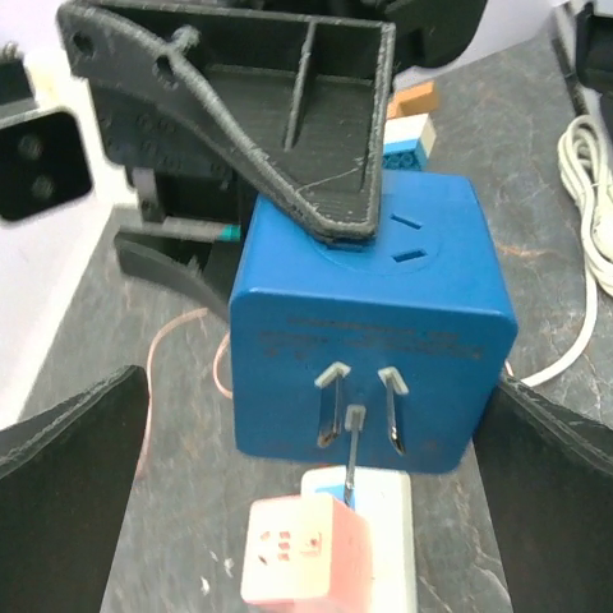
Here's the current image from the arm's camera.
**Question:** Would a student be correct in claiming the camera is closer to the blue adapter than to the pink charger?
**Answer:** yes

**Question:** In a camera frame with z pointing forward, is the z-offset from the blue adapter to the pink charger positive or negative?
**Answer:** positive

**Question:** Suppose the photo is turned upside down. Does the pink charger end up nearer the top than the blue adapter?
**Answer:** yes

